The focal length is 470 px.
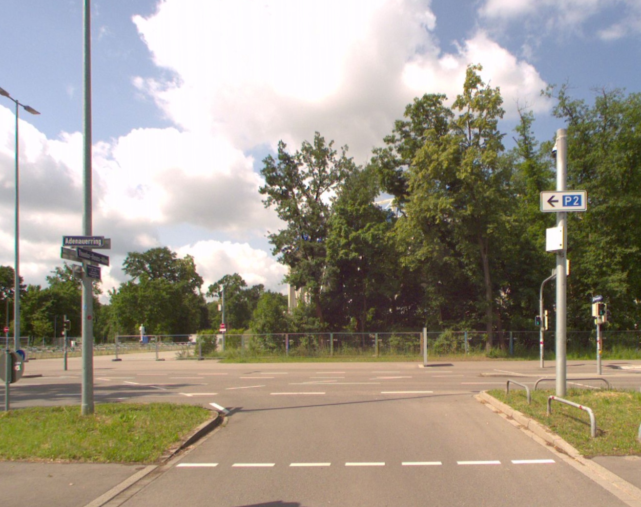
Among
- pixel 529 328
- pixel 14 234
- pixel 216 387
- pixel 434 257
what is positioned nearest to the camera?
pixel 216 387

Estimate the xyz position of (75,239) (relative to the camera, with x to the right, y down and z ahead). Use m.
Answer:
(-4.41, -0.17, 9.67)

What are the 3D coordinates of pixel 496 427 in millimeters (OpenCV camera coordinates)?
(2893, 2780, 7112)

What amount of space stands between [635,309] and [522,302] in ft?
30.5

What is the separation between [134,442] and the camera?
22.2 feet

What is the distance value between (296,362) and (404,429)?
26.8 meters

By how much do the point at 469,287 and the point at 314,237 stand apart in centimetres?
1347

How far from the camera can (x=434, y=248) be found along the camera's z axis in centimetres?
3201

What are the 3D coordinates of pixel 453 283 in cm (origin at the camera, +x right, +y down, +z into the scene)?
(1203, 256, 4095)

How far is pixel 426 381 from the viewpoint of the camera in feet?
53.2

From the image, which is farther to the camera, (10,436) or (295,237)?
(295,237)

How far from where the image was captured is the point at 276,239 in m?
40.1

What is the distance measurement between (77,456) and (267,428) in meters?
2.79

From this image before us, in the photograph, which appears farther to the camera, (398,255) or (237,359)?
(398,255)

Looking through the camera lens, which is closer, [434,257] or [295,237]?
[434,257]

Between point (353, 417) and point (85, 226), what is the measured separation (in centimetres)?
621

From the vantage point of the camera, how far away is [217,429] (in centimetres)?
812

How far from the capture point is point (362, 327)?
45463 millimetres

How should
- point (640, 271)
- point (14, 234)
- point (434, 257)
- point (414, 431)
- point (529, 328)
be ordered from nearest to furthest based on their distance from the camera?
1. point (414, 431)
2. point (14, 234)
3. point (434, 257)
4. point (529, 328)
5. point (640, 271)

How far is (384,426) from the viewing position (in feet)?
25.1

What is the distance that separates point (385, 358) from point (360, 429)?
28.0 metres

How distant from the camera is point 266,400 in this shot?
11.3 metres

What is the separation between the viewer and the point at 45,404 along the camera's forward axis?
11.9 metres
